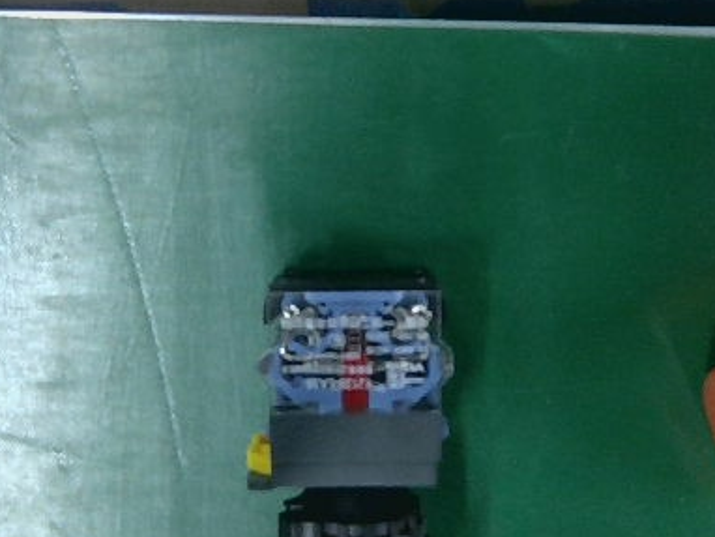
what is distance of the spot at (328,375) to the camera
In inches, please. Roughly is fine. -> Approximately 7 in.
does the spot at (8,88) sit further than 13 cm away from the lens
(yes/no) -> Yes.
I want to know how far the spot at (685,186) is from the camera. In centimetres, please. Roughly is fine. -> Approximately 18 cm.
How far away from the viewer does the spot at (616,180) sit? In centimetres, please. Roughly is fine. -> Approximately 18 cm.
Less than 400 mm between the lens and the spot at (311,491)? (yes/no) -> Yes.
